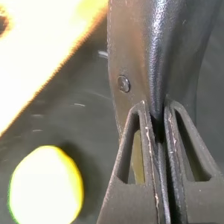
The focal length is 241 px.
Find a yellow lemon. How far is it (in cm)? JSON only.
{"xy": [45, 190], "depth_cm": 22.9}
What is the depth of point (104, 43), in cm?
25.7
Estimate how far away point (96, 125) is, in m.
0.27
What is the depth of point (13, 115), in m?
0.28
